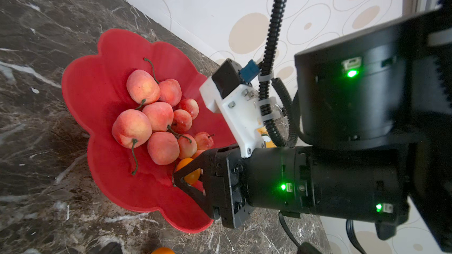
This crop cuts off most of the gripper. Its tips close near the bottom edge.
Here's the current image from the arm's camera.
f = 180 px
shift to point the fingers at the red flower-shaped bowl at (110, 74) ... 4.5 inches left / 2.7 inches up.
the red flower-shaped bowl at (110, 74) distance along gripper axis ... 6.4 inches.
